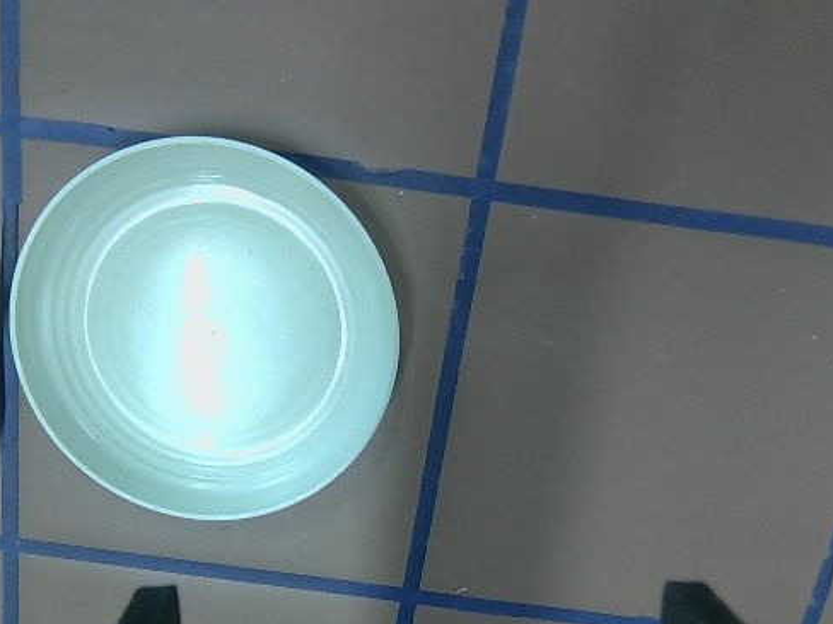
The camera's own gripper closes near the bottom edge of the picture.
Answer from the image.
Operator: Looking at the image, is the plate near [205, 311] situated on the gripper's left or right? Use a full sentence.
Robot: To reach the plate, the hand has to go left.
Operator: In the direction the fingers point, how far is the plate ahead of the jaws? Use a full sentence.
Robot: Measured along the approach axis, the fingertips are short of the plate by 26.8 cm.
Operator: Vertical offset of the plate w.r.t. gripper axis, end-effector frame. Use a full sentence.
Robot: Aligning the fingers with the plate, as seen in the wrist camera, takes a vertical move of 3.4 cm up.
